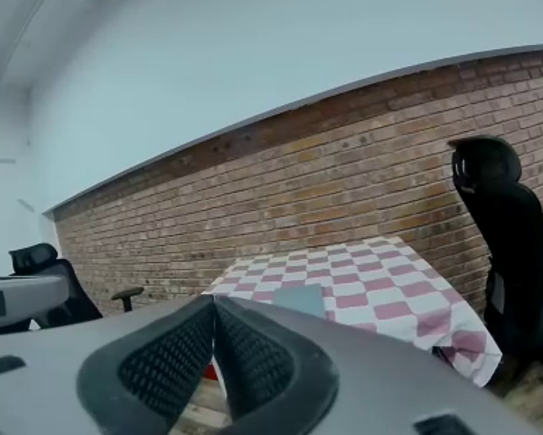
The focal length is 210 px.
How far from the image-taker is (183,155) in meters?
1.147

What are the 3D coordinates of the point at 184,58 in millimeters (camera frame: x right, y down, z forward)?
(-430, -870, 899)

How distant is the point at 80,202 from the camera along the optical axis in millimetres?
1476

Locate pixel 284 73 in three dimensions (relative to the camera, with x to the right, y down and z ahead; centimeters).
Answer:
(8.8, -62.4, 83.2)

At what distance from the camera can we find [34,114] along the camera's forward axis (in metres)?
1.342

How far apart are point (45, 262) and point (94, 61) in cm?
160.1

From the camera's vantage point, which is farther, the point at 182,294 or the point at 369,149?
the point at 182,294

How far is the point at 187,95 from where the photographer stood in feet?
3.083

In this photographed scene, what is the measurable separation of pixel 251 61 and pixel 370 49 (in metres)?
0.535

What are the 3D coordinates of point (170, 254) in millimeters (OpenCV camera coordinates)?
(-647, 257, 1294)

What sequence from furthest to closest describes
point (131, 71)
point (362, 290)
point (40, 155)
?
1. point (40, 155)
2. point (131, 71)
3. point (362, 290)

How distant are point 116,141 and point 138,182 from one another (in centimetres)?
32.8

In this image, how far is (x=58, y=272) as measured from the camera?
0.965m

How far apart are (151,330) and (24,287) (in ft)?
0.395

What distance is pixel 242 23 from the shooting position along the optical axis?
80.7 centimetres

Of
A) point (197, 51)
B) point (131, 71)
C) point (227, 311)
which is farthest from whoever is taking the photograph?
point (131, 71)

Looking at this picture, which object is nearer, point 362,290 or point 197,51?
point 362,290

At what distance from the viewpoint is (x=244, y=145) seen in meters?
1.060

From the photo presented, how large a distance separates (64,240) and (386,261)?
2847 mm

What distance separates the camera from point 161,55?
0.920m

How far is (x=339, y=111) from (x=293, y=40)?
39.1 cm

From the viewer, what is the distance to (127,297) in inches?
45.62

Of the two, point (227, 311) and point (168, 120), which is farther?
point (168, 120)
